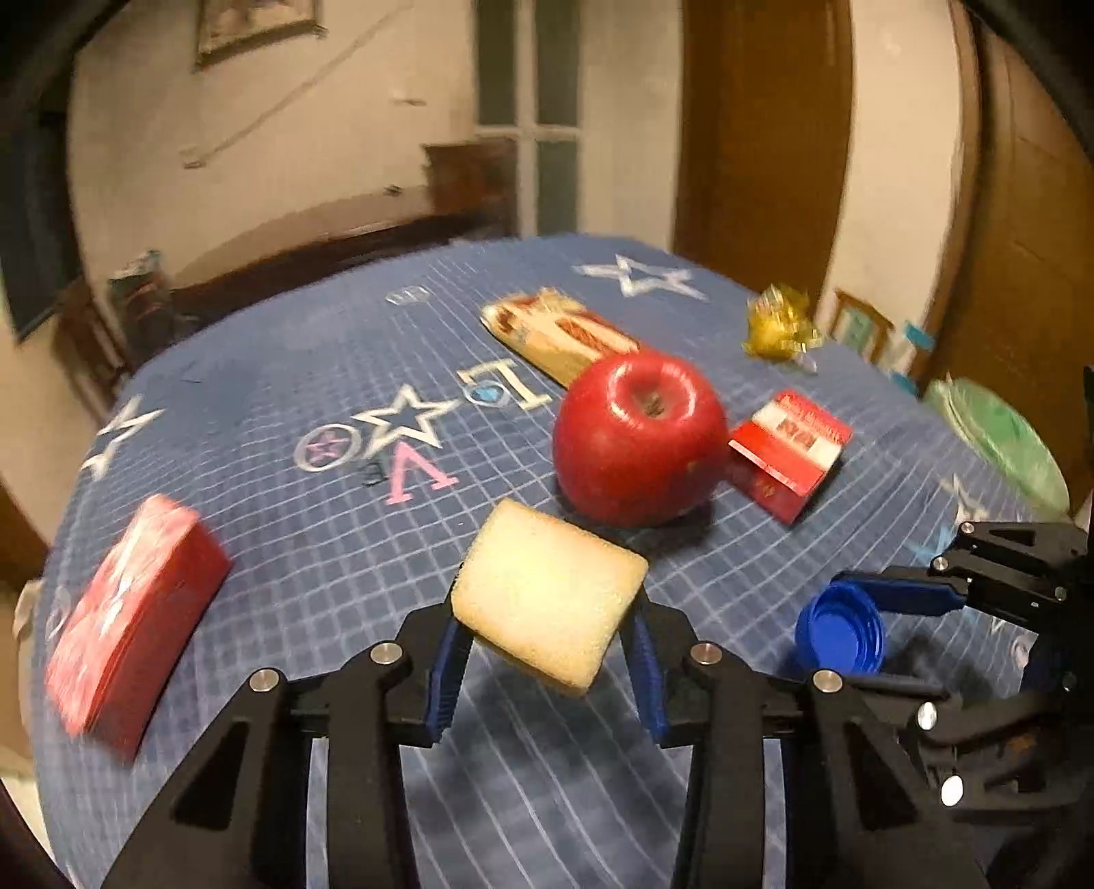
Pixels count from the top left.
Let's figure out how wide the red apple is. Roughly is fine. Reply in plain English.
The breadth of the red apple is about 3 in.
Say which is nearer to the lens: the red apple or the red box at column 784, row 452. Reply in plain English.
Of the red apple and the red box at column 784, row 452, the shallower in depth is the red apple.
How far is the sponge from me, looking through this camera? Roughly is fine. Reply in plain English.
Along the camera's viewing axis, the sponge is 3 in out.
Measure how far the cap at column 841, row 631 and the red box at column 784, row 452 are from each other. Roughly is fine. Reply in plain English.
The cap at column 841, row 631 and the red box at column 784, row 452 are 4 in apart.
